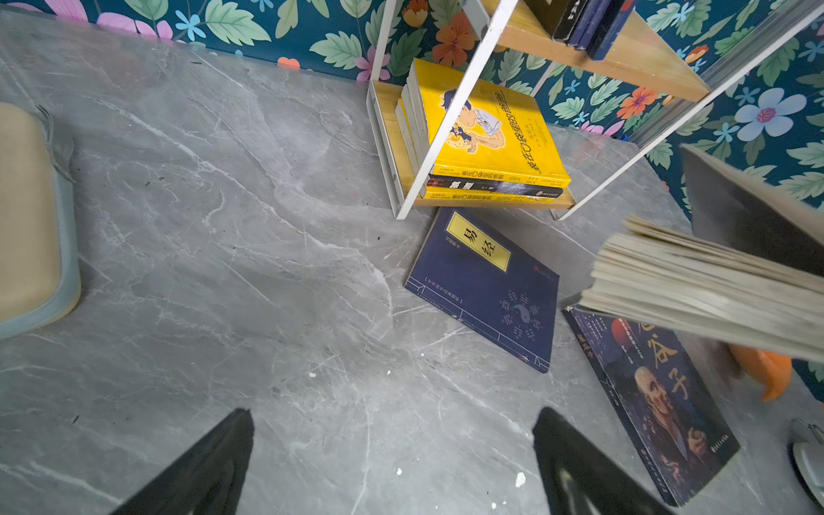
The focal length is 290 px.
(1) Determine the physical width of the navy book at pixel x=473, y=276. Roughly is fine. Use a full sentence.
Solution: Measured across, the navy book at pixel x=473, y=276 comes to 19 cm.
(2) What's the straight distance from the navy book at pixel x=473, y=276 over to the top yellow book at pixel x=499, y=145? Roughly is fine. Use a full sentence.
Solution: Between the navy book at pixel x=473, y=276 and the top yellow book at pixel x=499, y=145, the distance is 16 cm.
(3) Compute the depth of the top yellow book at pixel x=499, y=145 in camera coordinates. Roughly is fine. Use a full sentence.
Solution: Measured from the camera, the top yellow book at pixel x=499, y=145 is 36 cm away.
